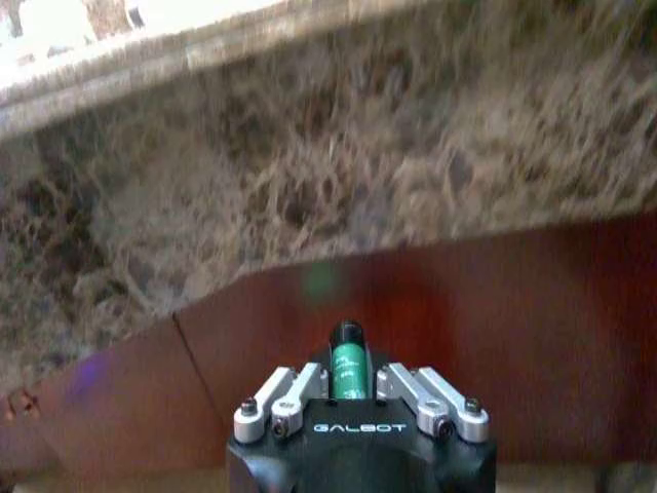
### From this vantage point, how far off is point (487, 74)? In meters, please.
0.214 meters

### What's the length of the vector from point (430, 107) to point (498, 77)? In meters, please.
0.044 meters

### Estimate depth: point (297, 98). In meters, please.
0.225 meters

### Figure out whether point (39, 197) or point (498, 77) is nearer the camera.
point (498, 77)

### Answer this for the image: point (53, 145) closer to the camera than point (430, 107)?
nope

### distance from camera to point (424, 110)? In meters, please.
0.226 meters

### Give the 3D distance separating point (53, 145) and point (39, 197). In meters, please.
0.044 meters

